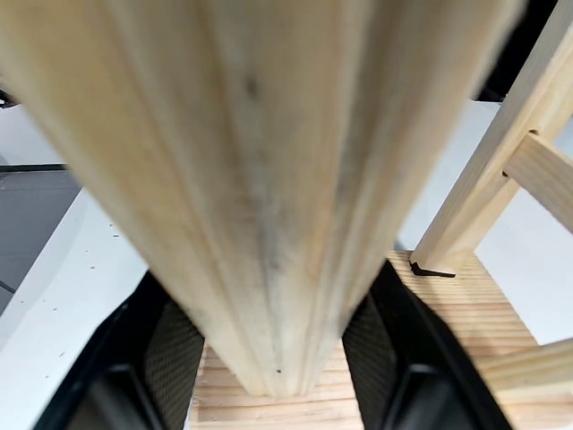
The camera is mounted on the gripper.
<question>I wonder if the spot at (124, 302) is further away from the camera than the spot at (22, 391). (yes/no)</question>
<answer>No</answer>
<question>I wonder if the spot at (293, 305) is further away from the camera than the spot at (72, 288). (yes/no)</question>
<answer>No</answer>
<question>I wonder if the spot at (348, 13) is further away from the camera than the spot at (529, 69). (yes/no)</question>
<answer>No</answer>
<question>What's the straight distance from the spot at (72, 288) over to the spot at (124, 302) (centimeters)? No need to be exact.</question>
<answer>21 cm</answer>
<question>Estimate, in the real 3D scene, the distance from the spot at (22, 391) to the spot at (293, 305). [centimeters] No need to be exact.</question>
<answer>21 cm</answer>
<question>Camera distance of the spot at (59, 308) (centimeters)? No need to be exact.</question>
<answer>21 cm</answer>
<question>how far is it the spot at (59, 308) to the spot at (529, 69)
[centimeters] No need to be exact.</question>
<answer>34 cm</answer>
